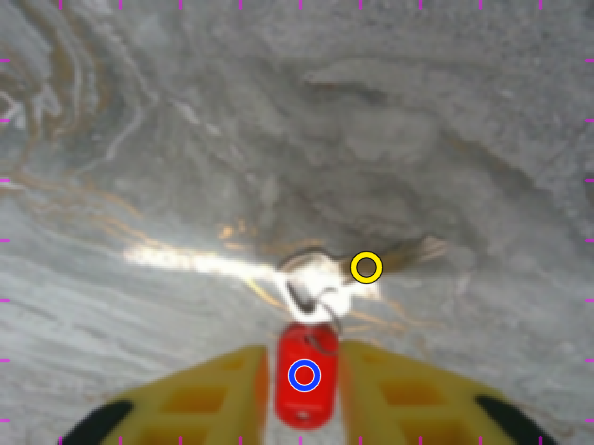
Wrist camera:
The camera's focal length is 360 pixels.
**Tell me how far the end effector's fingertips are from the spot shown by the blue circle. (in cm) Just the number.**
3.4

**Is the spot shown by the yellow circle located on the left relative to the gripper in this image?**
no

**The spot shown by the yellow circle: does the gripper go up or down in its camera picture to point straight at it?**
up

